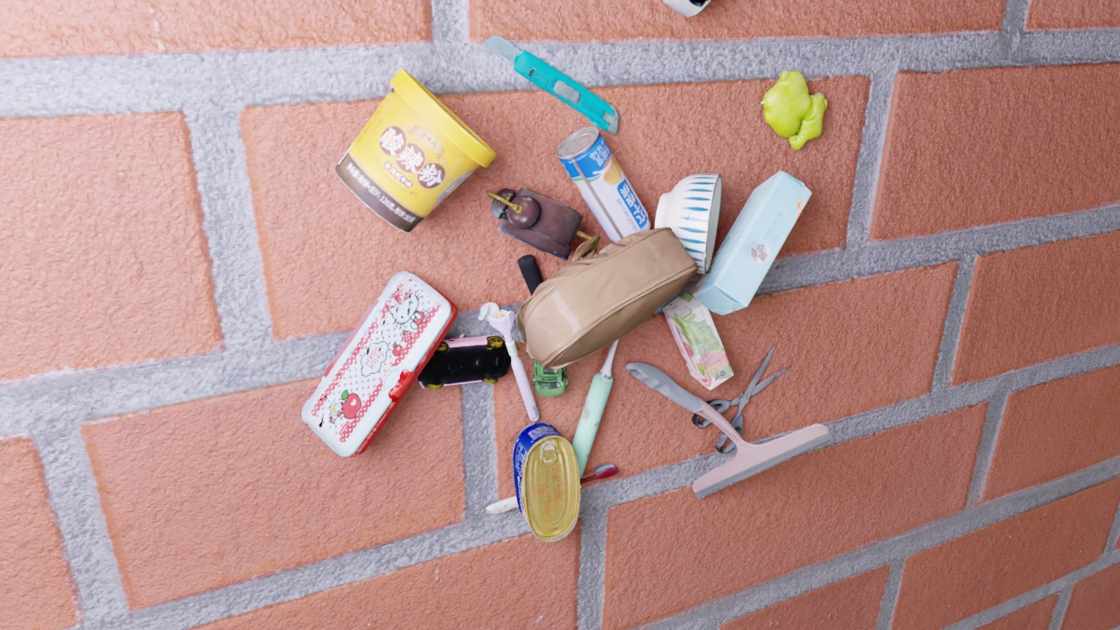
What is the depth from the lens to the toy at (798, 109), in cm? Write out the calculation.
Opposite edges: (772, 86), (820, 135)
Physical span across the view ~ 8.4 cm
Apparent span = sqrt((820 - 772)**2 + (135 - 86)**2) = 69 px
Focal length ~ 800 px
Distance from the camera = focal length * physical span / apparent span = 800 * 8.4 / 69 = 97.4 cm
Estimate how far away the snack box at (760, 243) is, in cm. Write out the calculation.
Opposite edges: (793, 176), (713, 312)
Physical span across the view ~ 19.2 cm
Apparent span = sqrt((793 - 713)**2 + (312 - 176)**2) = 158 px
Distance from the camera = focal length * physical span / apparent span = 800 * 19.2 / 158 = 97.2 cm
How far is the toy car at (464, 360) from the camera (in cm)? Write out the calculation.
Opposite edges: (418, 377), (510, 366)
Physical span across the view ~ 10.5 cm
Apparent span = sqrt((510 - 418)**2 + (377 - 366)**2) = 93 px
Distance from the camera = focal length * physical span / apparent span = 800 * 10.5 / 93 = 90.3 cm
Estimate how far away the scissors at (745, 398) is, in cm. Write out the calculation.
Opposite edges: (692, 421), (777, 347)
Physical span across the view ~ 16.1 cm
Apparent span = sqrt((777 - 692)**2 + (421 - 347)**2) = 113 px
Distance from the camera = focal length * physical span / apparent span = 800 * 16.1 / 113 = 114.0 cm
